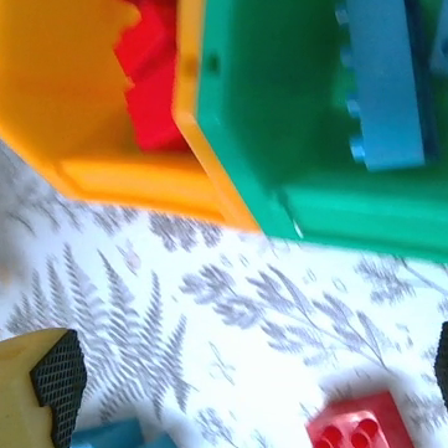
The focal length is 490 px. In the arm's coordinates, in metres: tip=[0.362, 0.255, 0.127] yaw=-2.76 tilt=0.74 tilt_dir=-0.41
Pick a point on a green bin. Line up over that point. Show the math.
Green bin: at (263, 26)
Where the gripper would land: (411, 268)
Gap right in the picture ≈ -0.026 m
Gap up in the picture ≈ 0.081 m
Picture right, in the arm's axes = (cos(yaw), sin(yaw)) = (cos(-2.76), sin(-2.76)) = (-0.928, -0.372)
Picture up, in the arm's axes = (-sin(yaw), cos(yaw)) = (0.372, -0.928)
Move = gap right * picture right + gap up * picture up = -0.026 * (-0.928, -0.372) + 0.081 * (0.372, -0.928) = (0.054, -0.065) m
Goal = tip + move = (0.362, 0.255) + (0.054, -0.065) = (0.416, 0.190) m
Length of the move = sqrt(0.054^2 + (-0.065)^2) = 0.085 m
Lined up before the move (within 0.02 m)? 0.085 >= 0.02, so no
